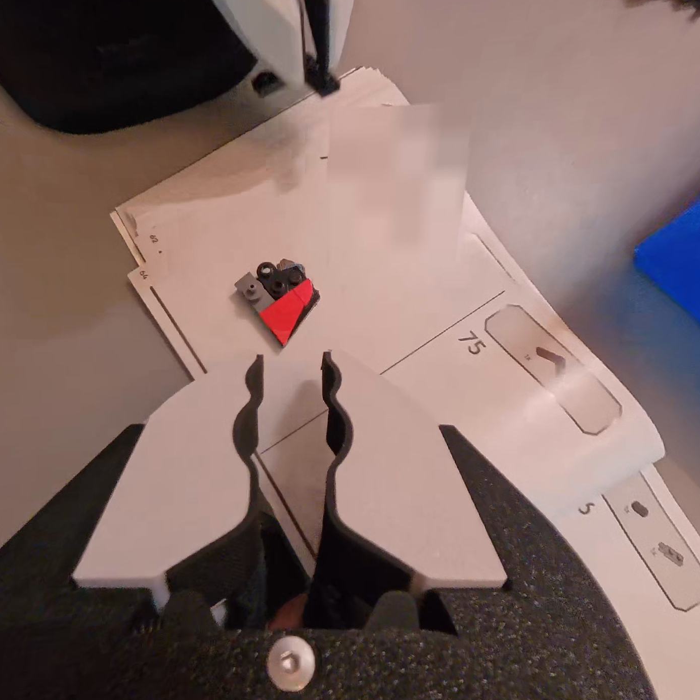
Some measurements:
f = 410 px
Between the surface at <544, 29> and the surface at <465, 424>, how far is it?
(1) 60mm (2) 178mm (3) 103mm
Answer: 2
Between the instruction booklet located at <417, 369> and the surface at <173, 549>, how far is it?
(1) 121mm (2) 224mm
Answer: 1
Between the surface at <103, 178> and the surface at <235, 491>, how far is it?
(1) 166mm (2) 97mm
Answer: 1
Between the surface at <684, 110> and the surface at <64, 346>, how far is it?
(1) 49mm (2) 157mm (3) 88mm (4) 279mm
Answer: 4
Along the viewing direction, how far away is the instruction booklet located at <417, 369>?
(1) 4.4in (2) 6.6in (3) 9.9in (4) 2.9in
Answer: 2
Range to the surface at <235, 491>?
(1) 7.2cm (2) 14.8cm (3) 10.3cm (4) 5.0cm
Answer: 1
